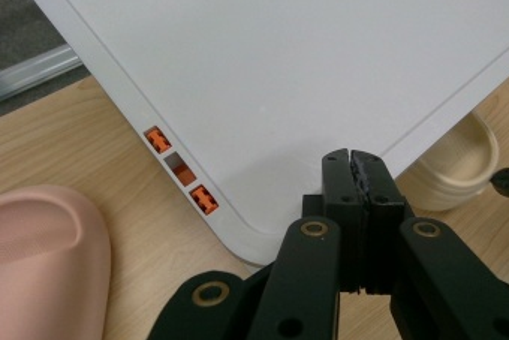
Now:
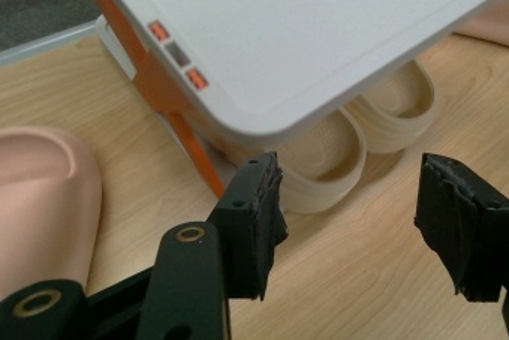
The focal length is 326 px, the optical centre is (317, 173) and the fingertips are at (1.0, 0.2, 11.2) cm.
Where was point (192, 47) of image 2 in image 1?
[197, 157]
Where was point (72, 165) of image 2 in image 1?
[78, 230]
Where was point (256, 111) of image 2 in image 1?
[271, 230]
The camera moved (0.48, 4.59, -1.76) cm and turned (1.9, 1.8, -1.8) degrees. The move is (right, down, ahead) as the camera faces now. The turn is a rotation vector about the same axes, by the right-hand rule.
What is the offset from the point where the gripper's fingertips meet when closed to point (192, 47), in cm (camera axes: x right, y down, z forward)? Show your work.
Same point in image 1: (197, 157)
Lens distortion: small
Without the rotation = (197, 157) rotated by (-1.9, -1.8, 1.8) degrees = (186, 164)
Shift in y = 164 - 47 = 117 px
Pixels from centre = 164 - 173 = -9 px
Depth = (focal length * move down - pixels from centre * move ahead) / shift = (326 * 4.59 - (-9) * (-1.76)) / 117 = (1496.34 - 15.84) / 117 = 1480.5 / 117 = 12.7 cm
Right of the camera = (x - centre x) * depth / focal length = (192 - 317) * 12.7 / 326 = -4.9 cm
Down from the camera = (y - centre y) * depth / focal length = (47 - 173) * 12.7 / 326 = -4.9 cm
Offset = (right, down, depth) - fingertips = (-4.9, -4.9, 12.7) - (1.0, 0.2, 11.2) = (-5.9, -5.1, 1.5) cm
If I closed now, would that point be between the fingertips? no
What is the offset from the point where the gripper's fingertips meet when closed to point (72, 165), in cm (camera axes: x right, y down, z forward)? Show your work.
Same point in image 1: (78, 230)
Lens distortion: small
Without the rotation = (78, 230) rotated by (-1.9, -1.8, 1.8) degrees = (58, 235)
Shift in y = 235 - 165 = 70 px
Pixels from centre = 235 - 173 = 62 px
Depth = (focal length * move down - pixels from centre * move ahead) / shift = (326 * 4.59 - 62 * (-1.76)) / 70 = (1496.34 - (-109.12)) / 70 = 1605.46 / 70 = 22.9 cm
Right of the camera: about -17.4 cm
Down from the camera: about -0.6 cm
Offset = (right, down, depth) - fingertips = (-17.4, -0.6, 22.9) - (1.0, 0.2, 11.2) = (-18.4, -0.8, 11.7) cm
If I closed now, would that point be between the fingertips? no
